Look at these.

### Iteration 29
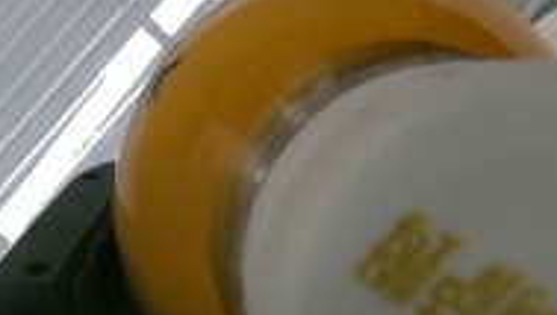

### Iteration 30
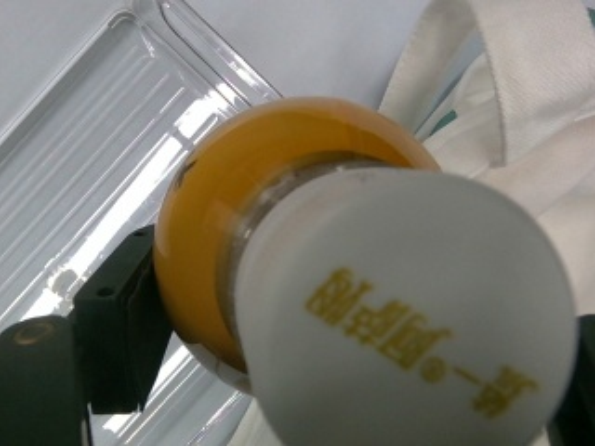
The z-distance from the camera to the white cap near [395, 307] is 0.05 meters.
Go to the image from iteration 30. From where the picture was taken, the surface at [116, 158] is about 0.20 meters away.
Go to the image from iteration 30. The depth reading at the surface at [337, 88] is 0.22 meters.
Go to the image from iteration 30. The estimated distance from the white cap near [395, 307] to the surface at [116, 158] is 0.19 meters.
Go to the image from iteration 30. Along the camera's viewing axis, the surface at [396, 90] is 0.20 meters out.
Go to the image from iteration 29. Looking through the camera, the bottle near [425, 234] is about 0.05 meters away.
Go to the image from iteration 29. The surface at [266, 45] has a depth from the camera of 0.08 meters.
